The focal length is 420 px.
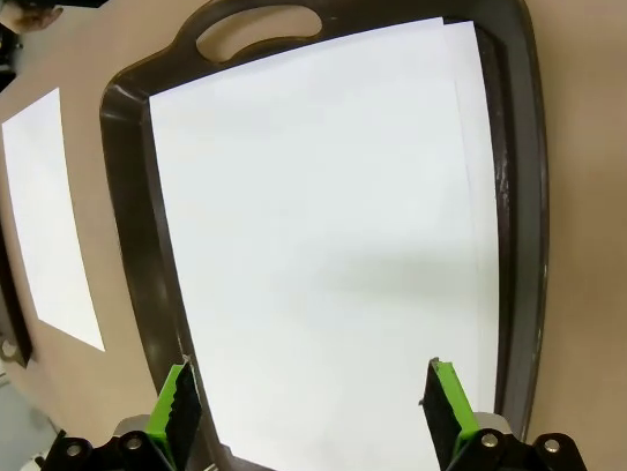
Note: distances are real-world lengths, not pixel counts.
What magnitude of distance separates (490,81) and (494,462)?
155 mm

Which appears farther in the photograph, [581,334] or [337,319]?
[337,319]

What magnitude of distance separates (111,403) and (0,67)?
3.082 m

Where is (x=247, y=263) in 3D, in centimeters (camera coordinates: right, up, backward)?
(-4.2, -1.8, -26.5)

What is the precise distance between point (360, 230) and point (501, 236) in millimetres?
73

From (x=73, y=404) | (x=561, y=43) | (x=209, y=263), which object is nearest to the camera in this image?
(x=561, y=43)

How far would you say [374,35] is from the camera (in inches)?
7.44

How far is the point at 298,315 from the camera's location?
0.827ft

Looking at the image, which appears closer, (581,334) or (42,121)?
(581,334)

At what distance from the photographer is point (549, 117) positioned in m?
0.162

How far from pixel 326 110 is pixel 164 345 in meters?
0.233

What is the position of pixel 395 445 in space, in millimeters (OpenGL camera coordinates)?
(52, -130, -234)

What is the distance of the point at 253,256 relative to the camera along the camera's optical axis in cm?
26.0

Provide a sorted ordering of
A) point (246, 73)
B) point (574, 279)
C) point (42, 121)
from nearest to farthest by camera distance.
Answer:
point (574, 279) < point (246, 73) < point (42, 121)

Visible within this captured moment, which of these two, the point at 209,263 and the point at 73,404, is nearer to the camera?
the point at 209,263

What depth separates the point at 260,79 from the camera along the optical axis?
228 mm

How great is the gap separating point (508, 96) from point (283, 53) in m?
0.122

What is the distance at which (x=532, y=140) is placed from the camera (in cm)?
15.0

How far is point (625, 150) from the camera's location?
0.146 m

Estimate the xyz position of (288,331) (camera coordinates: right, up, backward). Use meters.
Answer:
(-0.016, -0.061, -0.260)

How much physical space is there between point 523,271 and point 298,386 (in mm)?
164

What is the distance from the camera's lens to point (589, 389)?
0.174 m

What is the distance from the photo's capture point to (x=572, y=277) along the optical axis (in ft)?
0.561
